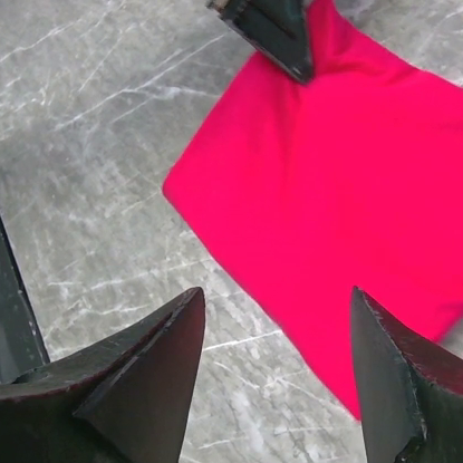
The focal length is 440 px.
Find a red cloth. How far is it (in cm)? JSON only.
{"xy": [375, 177], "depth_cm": 33.0}
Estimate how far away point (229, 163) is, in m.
0.388
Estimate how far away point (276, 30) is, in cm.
33.9
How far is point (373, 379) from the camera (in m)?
0.105
